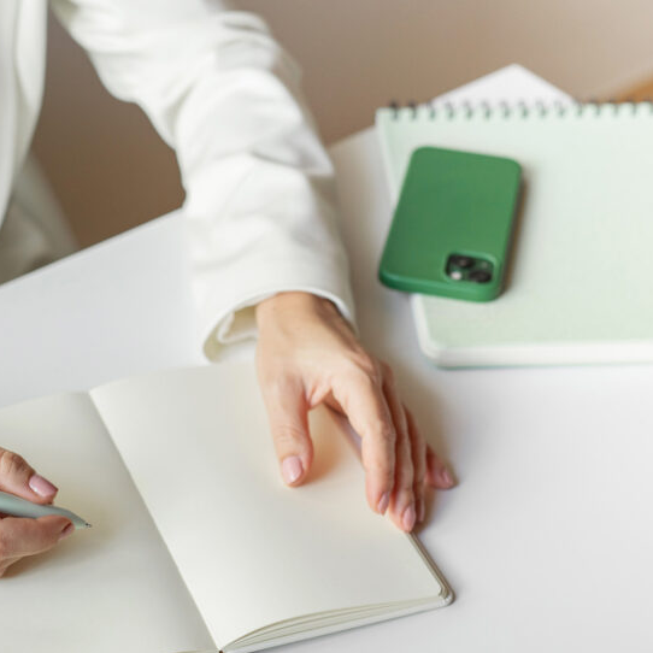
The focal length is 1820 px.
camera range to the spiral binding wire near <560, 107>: 125.6 cm.
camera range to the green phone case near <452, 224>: 115.4 cm.
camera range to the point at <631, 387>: 107.8 cm.
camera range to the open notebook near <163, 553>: 95.5 cm.
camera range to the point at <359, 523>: 98.7 cm.
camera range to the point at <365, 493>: 100.4 cm.
